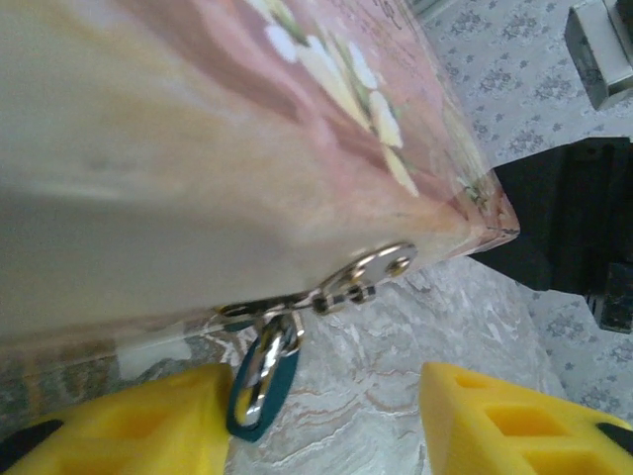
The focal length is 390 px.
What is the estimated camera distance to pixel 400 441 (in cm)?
18.3

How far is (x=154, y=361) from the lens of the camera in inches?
4.16

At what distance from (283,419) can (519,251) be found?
0.379 feet

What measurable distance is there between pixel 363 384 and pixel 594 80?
0.547ft

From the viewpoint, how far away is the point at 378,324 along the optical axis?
0.211 metres

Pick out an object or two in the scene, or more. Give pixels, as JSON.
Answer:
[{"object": "padlock", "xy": [272, 393]}, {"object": "metal hasp", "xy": [381, 270]}]

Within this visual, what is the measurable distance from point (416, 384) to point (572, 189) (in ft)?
0.422

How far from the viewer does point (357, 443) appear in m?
0.158

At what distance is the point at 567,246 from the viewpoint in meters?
0.158

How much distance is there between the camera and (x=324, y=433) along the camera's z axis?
14.6cm

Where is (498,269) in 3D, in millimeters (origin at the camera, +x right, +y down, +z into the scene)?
(77, 14, 167)

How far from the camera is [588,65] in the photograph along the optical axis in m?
0.164

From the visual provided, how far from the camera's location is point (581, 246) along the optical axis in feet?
0.508

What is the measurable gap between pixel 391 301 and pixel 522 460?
0.592 feet

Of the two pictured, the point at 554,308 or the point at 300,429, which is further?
the point at 554,308

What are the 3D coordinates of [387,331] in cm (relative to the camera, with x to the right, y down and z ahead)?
(3.6, 5.1, 21.5)

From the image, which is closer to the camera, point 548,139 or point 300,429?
point 300,429

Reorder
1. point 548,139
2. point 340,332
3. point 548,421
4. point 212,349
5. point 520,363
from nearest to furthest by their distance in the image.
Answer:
point 548,421 → point 212,349 → point 340,332 → point 520,363 → point 548,139
